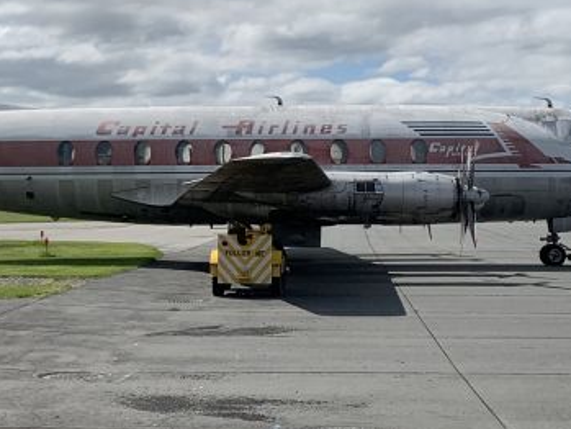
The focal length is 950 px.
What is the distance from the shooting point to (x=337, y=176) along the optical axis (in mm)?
25088

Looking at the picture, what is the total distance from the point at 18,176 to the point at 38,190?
0.72 m

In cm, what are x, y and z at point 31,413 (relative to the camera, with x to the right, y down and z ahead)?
(-266, 209, 996)

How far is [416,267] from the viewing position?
2907 centimetres

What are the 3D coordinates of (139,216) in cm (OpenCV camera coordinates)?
(-433, 7, 2818)

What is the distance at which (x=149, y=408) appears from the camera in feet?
33.6

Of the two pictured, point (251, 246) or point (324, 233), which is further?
point (324, 233)

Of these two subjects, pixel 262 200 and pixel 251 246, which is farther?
pixel 262 200

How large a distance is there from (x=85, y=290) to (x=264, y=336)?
7.55 meters

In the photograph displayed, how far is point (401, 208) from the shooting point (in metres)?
24.5

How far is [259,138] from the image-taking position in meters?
27.6

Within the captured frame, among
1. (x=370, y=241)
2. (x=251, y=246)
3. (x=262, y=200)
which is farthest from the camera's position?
(x=370, y=241)

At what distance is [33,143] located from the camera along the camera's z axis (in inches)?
1101

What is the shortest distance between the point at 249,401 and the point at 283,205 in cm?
1473

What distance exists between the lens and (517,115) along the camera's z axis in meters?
28.7

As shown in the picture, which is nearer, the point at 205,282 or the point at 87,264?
the point at 205,282

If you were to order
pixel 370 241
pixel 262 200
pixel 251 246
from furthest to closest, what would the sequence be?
pixel 370 241 > pixel 262 200 > pixel 251 246

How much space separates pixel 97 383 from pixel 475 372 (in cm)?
482

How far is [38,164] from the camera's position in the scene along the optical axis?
2792cm

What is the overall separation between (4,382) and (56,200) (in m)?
17.2

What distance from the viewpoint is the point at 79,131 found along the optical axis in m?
28.0

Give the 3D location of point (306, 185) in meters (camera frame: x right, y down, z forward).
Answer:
(0.54, -0.73, 24.11)

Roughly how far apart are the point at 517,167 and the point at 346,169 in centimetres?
499
